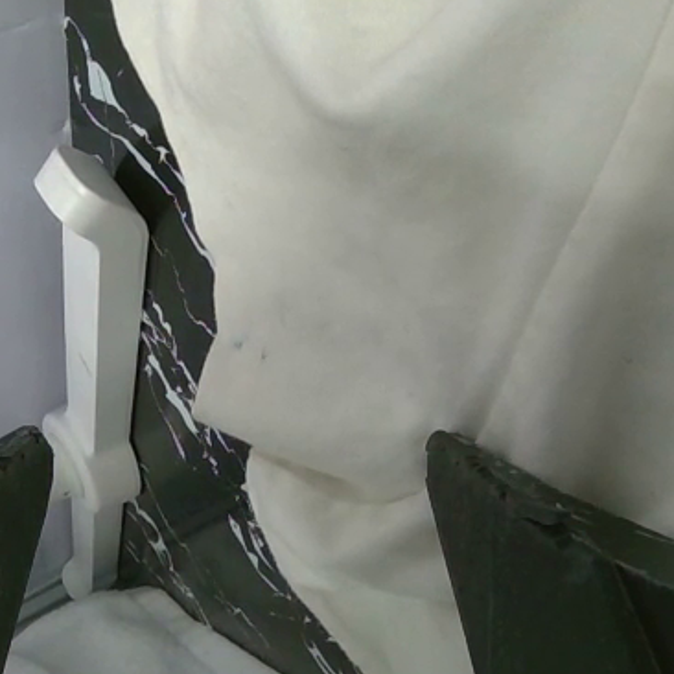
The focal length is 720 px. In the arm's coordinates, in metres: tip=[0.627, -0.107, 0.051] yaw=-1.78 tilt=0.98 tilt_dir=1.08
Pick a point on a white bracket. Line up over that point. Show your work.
White bracket: at (105, 232)
Spot straight below the gripper: (331, 405)
Gap right in the picture: about -0.106 m
Gap up in the picture: about 0.000 m
Picture right, in the arm's axes = (cos(yaw), sin(yaw)) = (cos(-1.78), sin(-1.78)) = (-0.208, -0.978)
Picture up, in the arm's axes = (-sin(yaw), cos(yaw)) = (0.978, -0.208)
Move = gap right * picture right + gap up * picture up = -0.106 * (-0.208, -0.978) + 0.000 * (0.978, -0.208) = (0.022, 0.104) m
Target = tip + move = (0.627, -0.107) + (0.022, 0.104) = (0.649, -0.003) m
Length of the move = sqrt(0.022^2 + 0.104^2) = 0.106 m
Lined up to begin with (within 0.02 m)? 0.106 >= 0.02, so no
